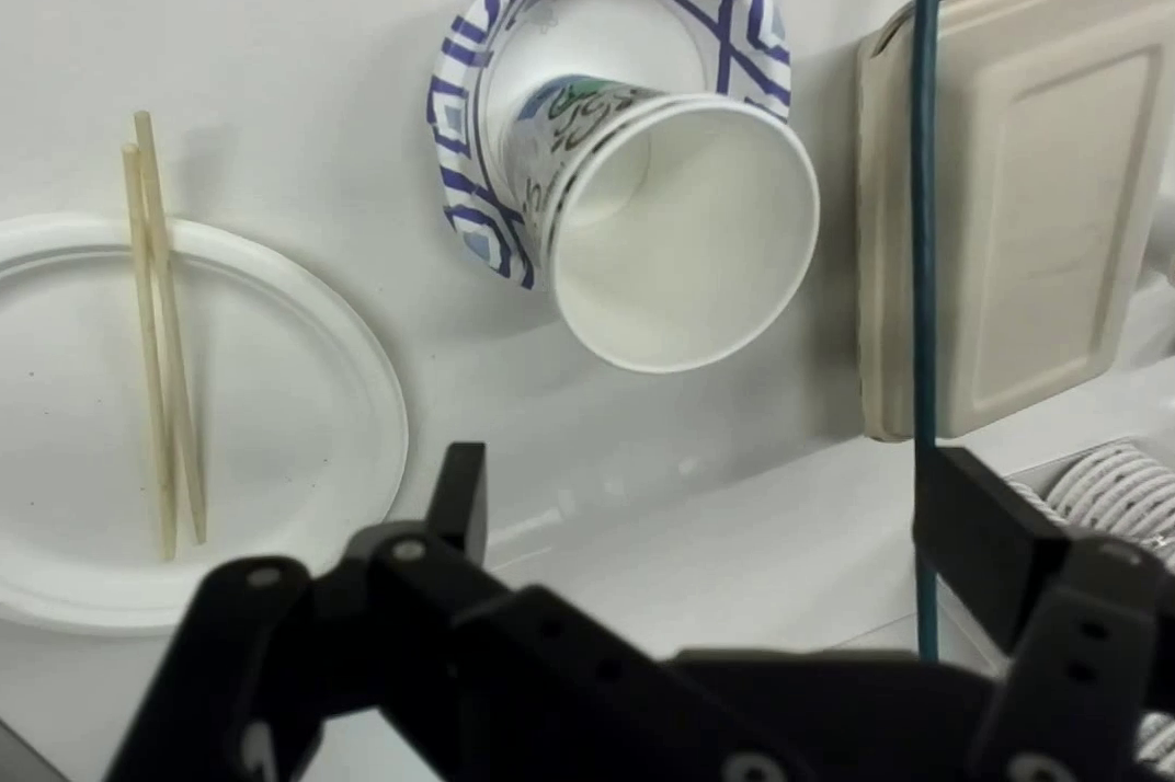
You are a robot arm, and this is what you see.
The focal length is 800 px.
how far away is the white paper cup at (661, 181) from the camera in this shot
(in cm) About 34.6 centimeters from the camera.
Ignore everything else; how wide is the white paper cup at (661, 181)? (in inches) Roughly 3.7 inches.
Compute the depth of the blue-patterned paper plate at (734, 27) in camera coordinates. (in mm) Depth: 317 millimeters.
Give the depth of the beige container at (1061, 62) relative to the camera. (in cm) 31.6 centimeters.
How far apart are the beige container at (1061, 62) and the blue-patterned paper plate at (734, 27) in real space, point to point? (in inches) Just about 5.1 inches.
